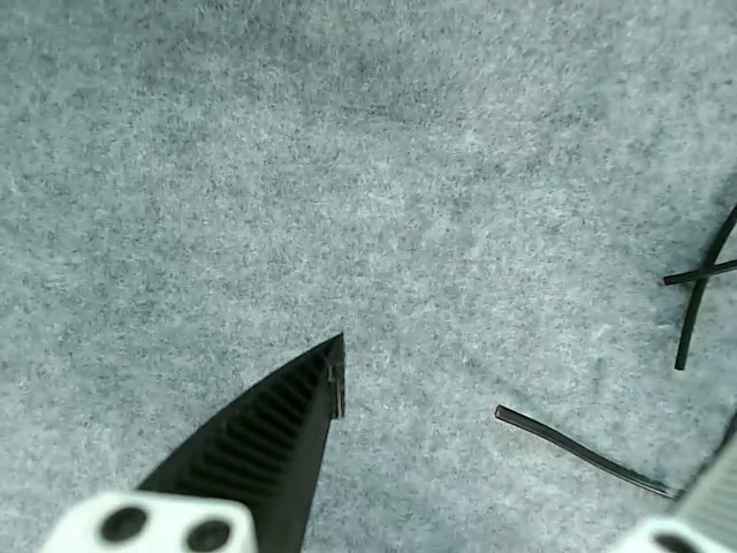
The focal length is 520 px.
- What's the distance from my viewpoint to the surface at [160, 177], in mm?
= 198
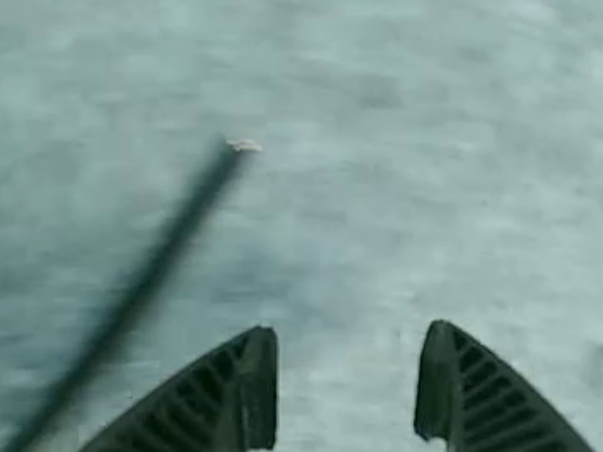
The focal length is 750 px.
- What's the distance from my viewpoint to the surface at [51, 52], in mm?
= 146
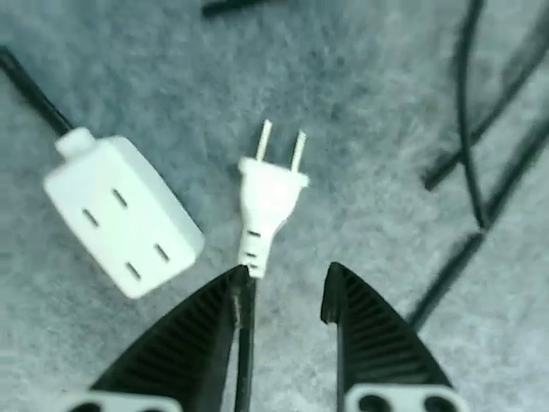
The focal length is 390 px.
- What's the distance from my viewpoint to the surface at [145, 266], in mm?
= 127
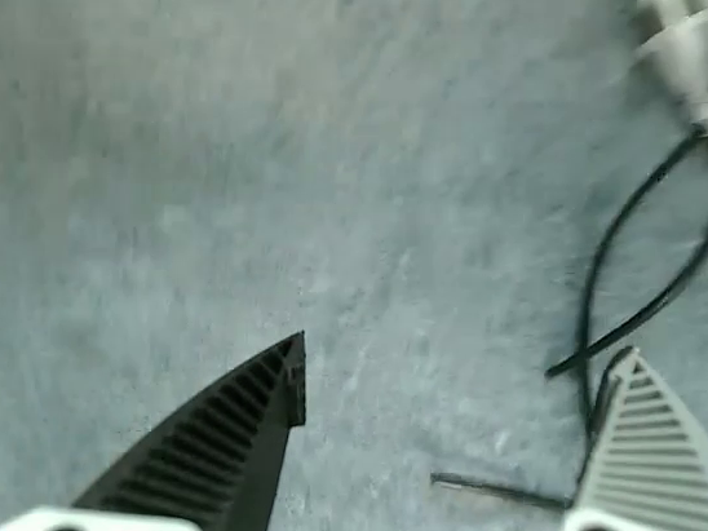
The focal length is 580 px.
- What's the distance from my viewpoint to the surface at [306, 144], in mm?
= 224
